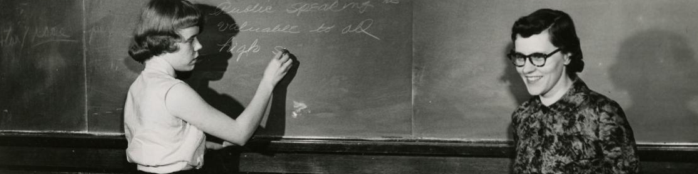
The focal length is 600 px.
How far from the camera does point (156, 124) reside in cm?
240

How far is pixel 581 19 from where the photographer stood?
9.73 ft

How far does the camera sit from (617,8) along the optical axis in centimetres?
294

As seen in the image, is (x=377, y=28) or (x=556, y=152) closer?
(x=556, y=152)

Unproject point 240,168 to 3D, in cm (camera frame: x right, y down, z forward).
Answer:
(-60, 45, 334)

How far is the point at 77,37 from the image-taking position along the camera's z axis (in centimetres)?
342

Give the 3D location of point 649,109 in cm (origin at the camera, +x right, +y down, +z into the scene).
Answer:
(150, 11, 298)

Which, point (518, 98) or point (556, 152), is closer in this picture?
point (556, 152)

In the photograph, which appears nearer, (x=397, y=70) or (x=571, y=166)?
(x=571, y=166)

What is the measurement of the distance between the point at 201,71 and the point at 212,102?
0.59 ft

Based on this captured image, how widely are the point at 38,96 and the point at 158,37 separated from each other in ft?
4.97

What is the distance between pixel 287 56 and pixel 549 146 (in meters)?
1.38

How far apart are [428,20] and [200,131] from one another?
1306 millimetres

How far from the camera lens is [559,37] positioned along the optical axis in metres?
2.08

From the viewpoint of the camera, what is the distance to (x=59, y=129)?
3523mm

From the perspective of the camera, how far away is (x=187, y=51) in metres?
2.52

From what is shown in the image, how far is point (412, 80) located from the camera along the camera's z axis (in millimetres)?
3137

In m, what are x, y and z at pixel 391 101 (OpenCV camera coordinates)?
(0.23, 0.08, 3.17)

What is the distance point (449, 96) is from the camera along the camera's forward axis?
3134mm

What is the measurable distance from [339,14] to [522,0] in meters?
0.94

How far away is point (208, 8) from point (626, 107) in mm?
2238
